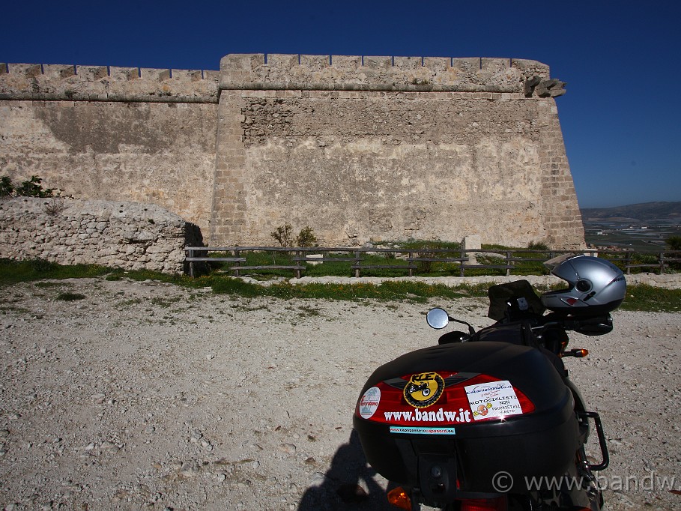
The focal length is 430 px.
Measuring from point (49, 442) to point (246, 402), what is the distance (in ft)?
5.26

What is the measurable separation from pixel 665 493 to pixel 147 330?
619cm

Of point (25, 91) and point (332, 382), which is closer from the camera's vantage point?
point (332, 382)

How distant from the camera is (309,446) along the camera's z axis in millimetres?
3459

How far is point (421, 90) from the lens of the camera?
16.9m

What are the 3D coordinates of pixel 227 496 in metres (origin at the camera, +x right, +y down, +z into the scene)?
(-0.74, 1.57, 2.80)

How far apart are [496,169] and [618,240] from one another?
618 cm

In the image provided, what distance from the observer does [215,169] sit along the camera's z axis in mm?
16079

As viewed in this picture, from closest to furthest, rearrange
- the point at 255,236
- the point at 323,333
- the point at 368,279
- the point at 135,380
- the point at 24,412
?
the point at 24,412 → the point at 135,380 → the point at 323,333 → the point at 368,279 → the point at 255,236

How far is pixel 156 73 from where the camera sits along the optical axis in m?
16.6

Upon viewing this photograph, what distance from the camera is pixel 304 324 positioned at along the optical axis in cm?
731

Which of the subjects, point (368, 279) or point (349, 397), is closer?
point (349, 397)

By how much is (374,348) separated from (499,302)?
3458 millimetres

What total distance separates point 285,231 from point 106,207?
21.6ft

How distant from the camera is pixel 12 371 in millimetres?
4585

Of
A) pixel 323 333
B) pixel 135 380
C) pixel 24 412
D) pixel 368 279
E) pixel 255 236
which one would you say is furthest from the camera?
pixel 255 236

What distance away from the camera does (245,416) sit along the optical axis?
3896mm

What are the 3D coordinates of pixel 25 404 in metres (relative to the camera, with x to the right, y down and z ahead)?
(-2.85, 1.34, 3.84)

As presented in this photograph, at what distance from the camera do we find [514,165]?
17.2 m

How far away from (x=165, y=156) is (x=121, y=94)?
9.19ft

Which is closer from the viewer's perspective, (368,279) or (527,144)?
(368,279)

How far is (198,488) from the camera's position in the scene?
2857mm

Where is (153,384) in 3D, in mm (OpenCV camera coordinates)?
(-1971, 1359, 4499)
